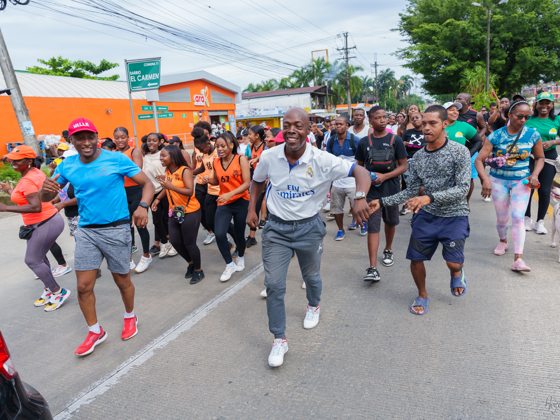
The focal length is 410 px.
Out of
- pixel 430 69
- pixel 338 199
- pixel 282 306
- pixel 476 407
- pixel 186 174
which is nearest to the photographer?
pixel 476 407

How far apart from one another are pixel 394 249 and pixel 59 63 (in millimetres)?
45752

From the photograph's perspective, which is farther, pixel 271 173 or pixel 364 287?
pixel 364 287

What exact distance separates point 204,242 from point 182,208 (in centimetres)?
195

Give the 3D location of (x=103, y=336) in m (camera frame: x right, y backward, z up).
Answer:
(-1.61, -3.74, -1.15)

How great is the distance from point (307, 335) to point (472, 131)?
4.18 metres

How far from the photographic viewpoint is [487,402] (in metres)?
2.54

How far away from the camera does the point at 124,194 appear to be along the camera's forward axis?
369 centimetres

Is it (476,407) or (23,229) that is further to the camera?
(23,229)

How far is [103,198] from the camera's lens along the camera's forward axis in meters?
3.53

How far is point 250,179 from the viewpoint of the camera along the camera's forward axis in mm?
5526

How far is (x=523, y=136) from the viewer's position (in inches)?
178

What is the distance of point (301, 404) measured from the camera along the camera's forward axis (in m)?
2.70

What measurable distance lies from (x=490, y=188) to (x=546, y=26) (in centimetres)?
3058

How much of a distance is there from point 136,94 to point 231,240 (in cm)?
2362

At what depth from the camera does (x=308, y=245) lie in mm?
3245

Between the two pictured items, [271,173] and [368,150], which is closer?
[271,173]

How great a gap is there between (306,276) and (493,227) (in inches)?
170

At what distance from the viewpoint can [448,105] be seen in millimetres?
6373

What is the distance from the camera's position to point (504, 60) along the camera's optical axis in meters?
28.3

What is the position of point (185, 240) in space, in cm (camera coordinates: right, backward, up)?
(-118, -509, -38)

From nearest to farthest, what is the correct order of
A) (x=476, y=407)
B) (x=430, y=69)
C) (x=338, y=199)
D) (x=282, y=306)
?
(x=476, y=407), (x=282, y=306), (x=338, y=199), (x=430, y=69)

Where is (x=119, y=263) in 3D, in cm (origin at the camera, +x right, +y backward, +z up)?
(-143, -366, -48)
